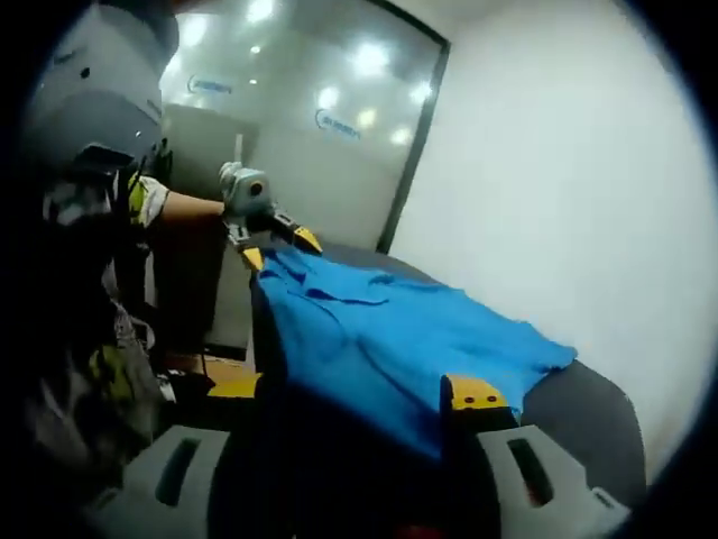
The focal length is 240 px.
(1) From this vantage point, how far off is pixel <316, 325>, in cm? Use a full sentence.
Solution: In this image, the depth of pixel <316, 325> is roughly 21.4 cm.
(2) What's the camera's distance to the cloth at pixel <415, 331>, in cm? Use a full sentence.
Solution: The depth of the cloth at pixel <415, 331> is 27.8 cm.
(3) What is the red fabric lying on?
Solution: The fabric is blue, not red; it lies on a dark grey surface.
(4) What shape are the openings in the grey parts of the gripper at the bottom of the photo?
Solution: They are elongated slots with rounded ends.
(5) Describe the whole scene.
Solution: A gripper with yellow-tipped jaws faces a piece of blue fabric draped over a dark grey surface. On the left, a person in dark clothing reaches out toward the fabric with another yellow-tipped gripper. Behind them are a reflective glass panel with blue logos and a plain white wall.
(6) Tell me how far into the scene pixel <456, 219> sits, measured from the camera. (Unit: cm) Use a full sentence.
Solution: The depth of pixel <456, 219> is 90.0 cm.
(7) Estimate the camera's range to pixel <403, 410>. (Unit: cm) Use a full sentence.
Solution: The distance from the camera to pixel <403, 410> is 12.8 cm.
